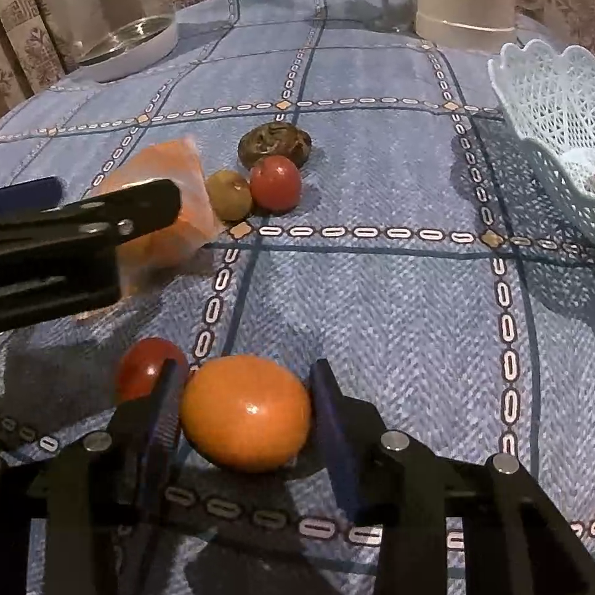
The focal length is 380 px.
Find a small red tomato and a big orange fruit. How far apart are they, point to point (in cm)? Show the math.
Small red tomato: at (276, 178), depth: about 18.4 cm
Big orange fruit: at (245, 412), depth: about 9.8 cm
Gap across the image: about 8.6 cm
Depth gap = 18.4 - 9.8 = 8.6 cm
Total distance = sqrt(gap across the image^2 + depth gap^2) = sqrt(8.6^2 + 8.6^2) = 12.2 cm
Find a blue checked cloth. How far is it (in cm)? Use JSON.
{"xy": [423, 265], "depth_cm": 15.4}
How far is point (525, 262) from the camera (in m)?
0.138
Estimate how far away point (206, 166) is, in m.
0.240
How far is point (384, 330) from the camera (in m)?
0.140
